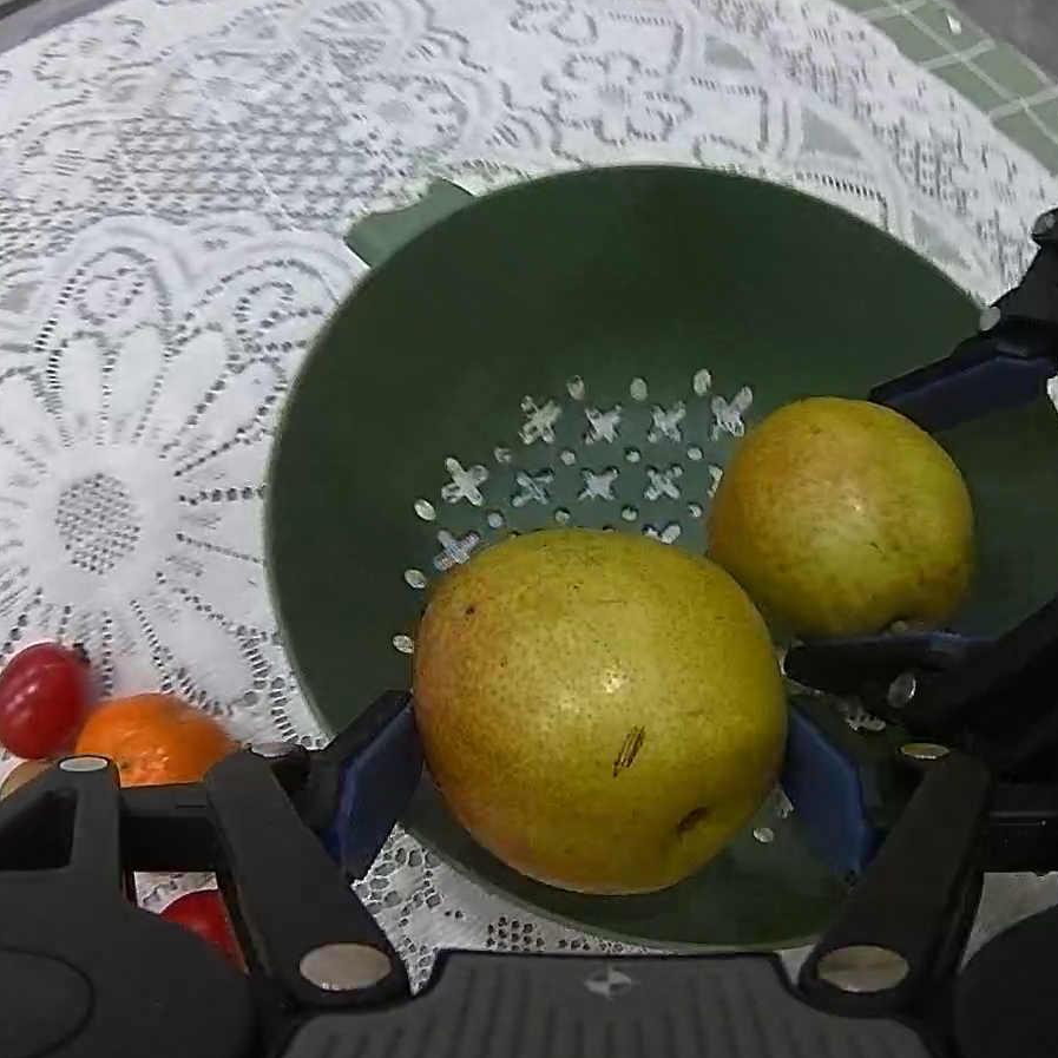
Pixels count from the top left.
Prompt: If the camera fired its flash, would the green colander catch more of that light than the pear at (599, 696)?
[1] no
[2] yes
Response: 1

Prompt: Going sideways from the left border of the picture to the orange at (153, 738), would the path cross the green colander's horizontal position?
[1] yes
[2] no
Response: 2

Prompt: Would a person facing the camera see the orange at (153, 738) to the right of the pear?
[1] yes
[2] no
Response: 1

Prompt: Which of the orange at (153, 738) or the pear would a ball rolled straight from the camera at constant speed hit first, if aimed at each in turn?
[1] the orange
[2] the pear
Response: 2

